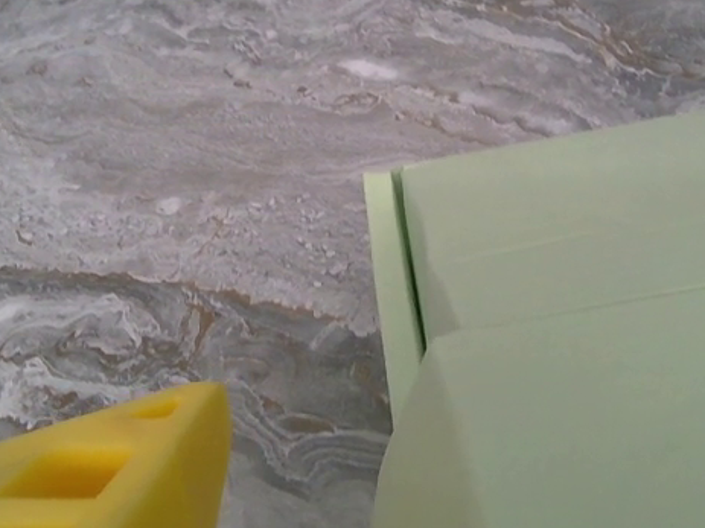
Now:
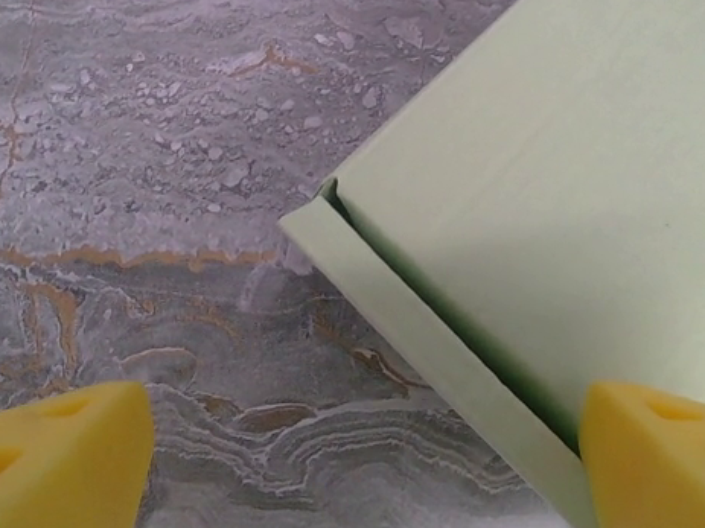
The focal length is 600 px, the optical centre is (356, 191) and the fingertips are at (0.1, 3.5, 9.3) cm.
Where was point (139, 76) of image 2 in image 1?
[302, 205]
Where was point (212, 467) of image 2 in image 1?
[250, 445]
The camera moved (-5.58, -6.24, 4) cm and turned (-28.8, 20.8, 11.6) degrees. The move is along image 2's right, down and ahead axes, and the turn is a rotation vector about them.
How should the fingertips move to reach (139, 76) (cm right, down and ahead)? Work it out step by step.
In image 1: (302, 205)
Lens distortion: small
Without the rotation = (302, 205) rotated by (28.8, -20.8, -11.6) degrees = (6, -99)
Parallax in y = -99 - 76 = -175 px
Pixels from centre = -99 - 191 = -290 px
Depth = (focal length × move down - pixels from centre × move ahead) / parallax = (600 × (-6.24) - (-290) × 4) / (-175) = (-3744 - (-1160)) / (-175) = -2584 / (-175) = 14.8 cm
Right of the camera = (x - centre x) × depth / focal length = (139 - 356) × 14.8 / 600 = -5.4 cm
Down from the camera = (y - centre y) × depth / focal length = (76 - 191) × 14.8 / 600 = -2.8 cm
Offset = (right, down, depth) - fingertips = (-5.4, -2.8, 14.8) - (0.1, 3.5, 9.3) = (-5.5, -6.3, 5.5) cm
Is that point where the fingertips would close? no
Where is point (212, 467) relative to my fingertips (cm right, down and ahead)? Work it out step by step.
In image 1: (250, 445)
Lens distortion: small
Without the rotation = (250, 445) rotated by (28.8, -20.8, -11.6) degrees = (45, 179)
Parallax in y = 179 - 467 = -288 px
Pixels from centre = 179 - 191 = -12 px
Depth = (focal length × move down - pixels from centre × move ahead) / parallax = (600 × (-6.24) - (-12) × 4) / (-288) = (-3744 - (-48)) / (-288) = -3696 / (-288) = 12.8 cm
Right of the camera = (x - centre x) × depth / focal length = (212 - 356) × 12.8 / 600 = -3.1 cm
Down from the camera = (y - centre y) × depth / focal length = (467 - 191) × 12.8 / 600 = 5.9 cm
Offset = (right, down, depth) - fingertips = (-3.1, 5.9, 12.8) - (0.1, 3.5, 9.3) = (-3.2, 2.4, 3.5) cm
Is that point where the fingertips would close? no
